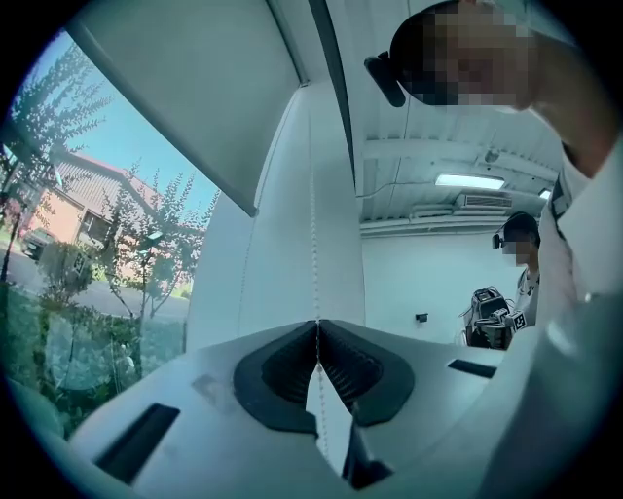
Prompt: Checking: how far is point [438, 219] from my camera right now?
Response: 203.4 cm

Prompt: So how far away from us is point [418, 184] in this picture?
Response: 180.9 cm

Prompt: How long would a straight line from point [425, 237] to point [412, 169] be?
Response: 148.4 cm

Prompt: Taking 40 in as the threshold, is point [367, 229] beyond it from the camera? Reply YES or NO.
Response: YES

